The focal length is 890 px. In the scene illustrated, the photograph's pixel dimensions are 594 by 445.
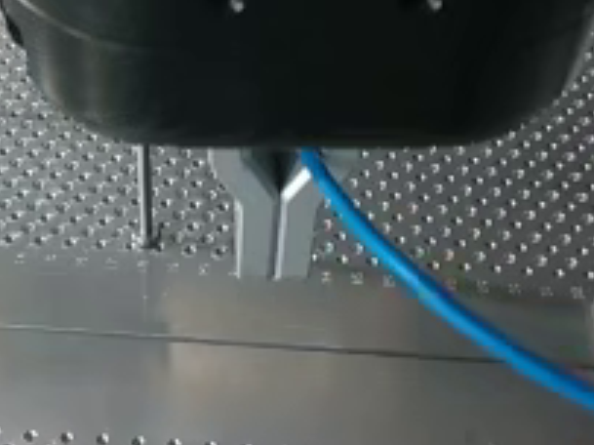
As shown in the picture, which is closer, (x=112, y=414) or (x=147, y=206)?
(x=112, y=414)

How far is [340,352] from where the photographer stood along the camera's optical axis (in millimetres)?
550

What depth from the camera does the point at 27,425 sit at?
0.491m

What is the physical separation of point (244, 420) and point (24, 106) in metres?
0.303

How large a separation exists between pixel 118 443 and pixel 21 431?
5.4 cm

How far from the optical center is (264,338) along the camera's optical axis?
550mm

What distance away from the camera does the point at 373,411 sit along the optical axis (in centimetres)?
52.6

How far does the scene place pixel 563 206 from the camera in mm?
653

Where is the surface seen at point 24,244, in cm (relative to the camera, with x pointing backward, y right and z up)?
(-57.2, -17.9, -1.5)

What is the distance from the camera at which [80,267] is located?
56.5cm

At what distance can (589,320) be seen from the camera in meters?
0.591

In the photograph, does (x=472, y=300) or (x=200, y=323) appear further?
(x=472, y=300)

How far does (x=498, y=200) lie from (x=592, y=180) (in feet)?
0.253

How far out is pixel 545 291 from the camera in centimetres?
60.2

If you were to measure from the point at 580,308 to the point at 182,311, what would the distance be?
0.837ft

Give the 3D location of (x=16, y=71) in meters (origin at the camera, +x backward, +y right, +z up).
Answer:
(-0.680, -0.221, 0.119)

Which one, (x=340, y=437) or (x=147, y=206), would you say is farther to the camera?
(x=147, y=206)
